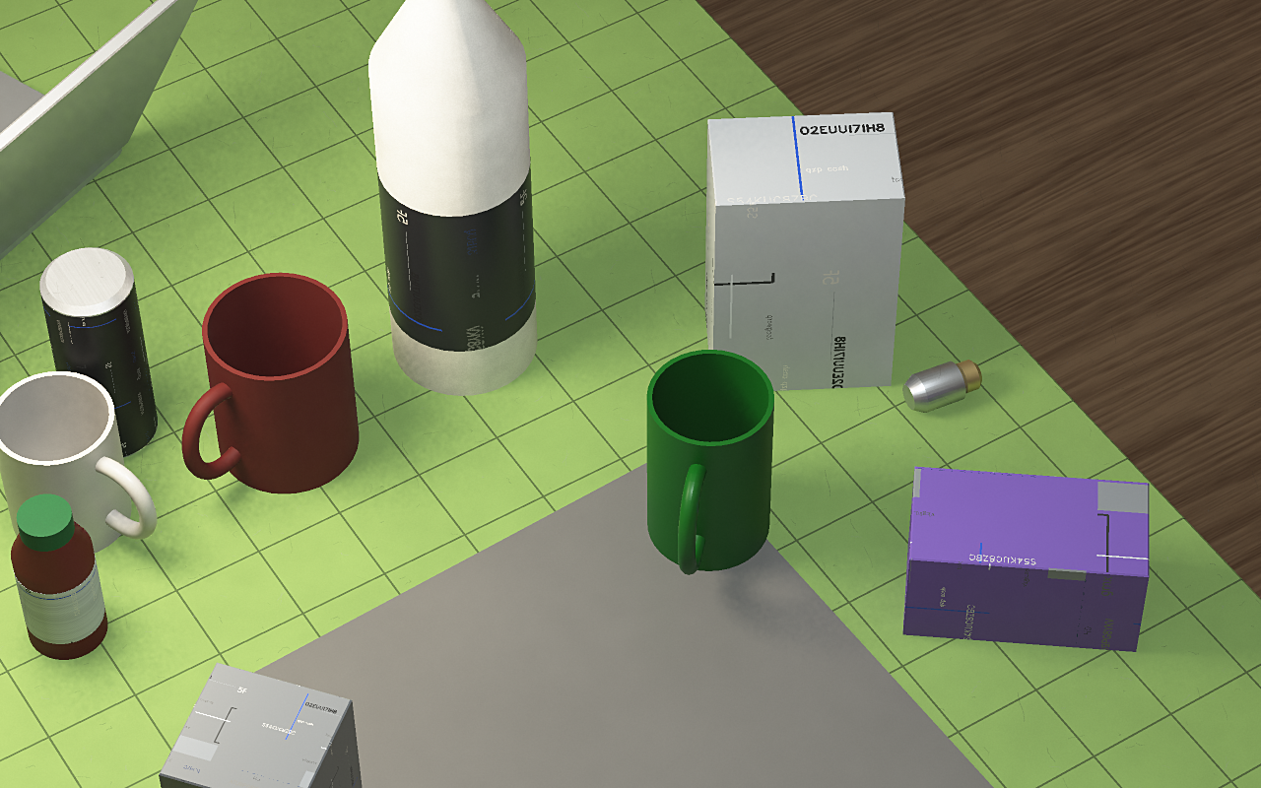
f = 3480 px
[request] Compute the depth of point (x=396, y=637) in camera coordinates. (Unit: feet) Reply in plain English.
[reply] Roughly 6.4 ft.
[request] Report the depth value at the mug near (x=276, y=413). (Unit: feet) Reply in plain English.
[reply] The camera is 6.5 ft from the mug near (x=276, y=413).
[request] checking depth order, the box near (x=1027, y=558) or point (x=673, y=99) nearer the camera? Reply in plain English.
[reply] The box near (x=1027, y=558), by the look of it.
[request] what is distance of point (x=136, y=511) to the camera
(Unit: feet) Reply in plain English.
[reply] 6.6 ft from the camera.
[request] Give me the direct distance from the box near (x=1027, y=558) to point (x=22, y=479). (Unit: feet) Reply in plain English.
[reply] My estimate is 1.8 ft.
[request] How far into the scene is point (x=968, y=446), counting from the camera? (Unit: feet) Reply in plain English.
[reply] Approximately 6.7 ft.
